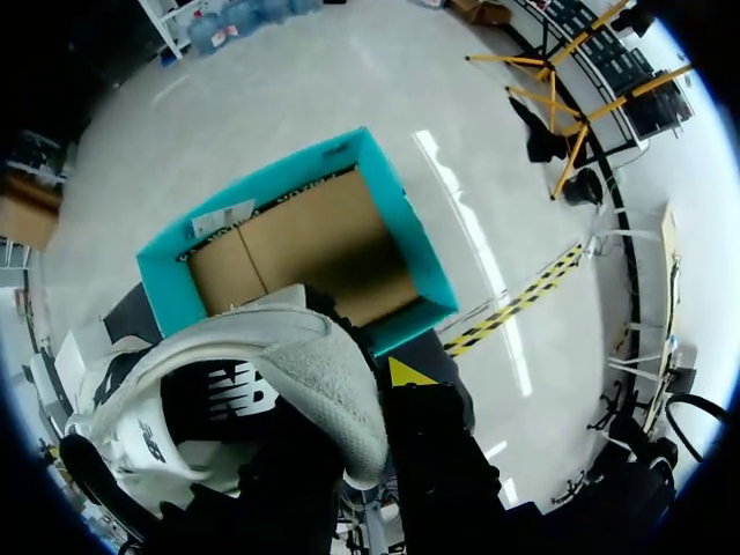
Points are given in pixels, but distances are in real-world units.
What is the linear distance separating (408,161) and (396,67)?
0.790 meters

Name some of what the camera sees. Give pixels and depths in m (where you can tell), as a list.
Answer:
- white shoe (221, 405)
- teal shoebox (302, 248): 0.427 m

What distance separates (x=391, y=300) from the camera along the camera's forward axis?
446mm

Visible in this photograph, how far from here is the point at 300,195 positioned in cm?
42.5

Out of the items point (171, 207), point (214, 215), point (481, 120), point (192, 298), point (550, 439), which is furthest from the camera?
point (550, 439)

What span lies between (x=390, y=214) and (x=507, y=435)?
196.0 cm

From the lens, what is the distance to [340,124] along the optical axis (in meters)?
1.200

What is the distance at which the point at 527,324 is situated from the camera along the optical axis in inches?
53.25

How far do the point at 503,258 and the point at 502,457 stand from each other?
5.410ft

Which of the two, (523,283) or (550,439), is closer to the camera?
(523,283)

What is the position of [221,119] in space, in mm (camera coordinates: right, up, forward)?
(-957, 973, 1109)

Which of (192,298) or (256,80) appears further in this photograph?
(256,80)

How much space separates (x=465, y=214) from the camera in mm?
1288

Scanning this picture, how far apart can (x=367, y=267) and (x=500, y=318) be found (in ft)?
3.976

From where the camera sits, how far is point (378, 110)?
122.6 cm

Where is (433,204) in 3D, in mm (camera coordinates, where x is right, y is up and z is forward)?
(329, 373, 1265)

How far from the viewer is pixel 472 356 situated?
1.305 metres

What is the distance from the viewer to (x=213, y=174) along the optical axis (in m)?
1.116
